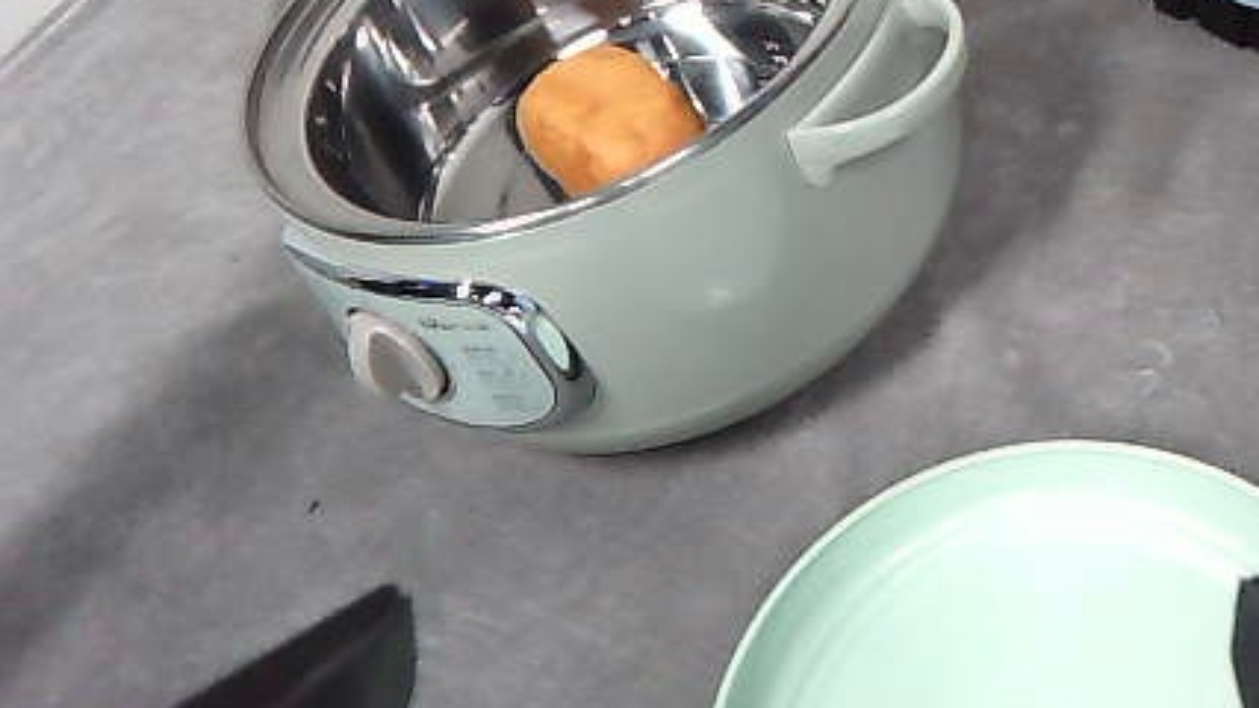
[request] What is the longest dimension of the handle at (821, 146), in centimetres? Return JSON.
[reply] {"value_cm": 7.2}
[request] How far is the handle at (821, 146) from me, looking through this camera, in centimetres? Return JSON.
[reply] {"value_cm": 40.3}
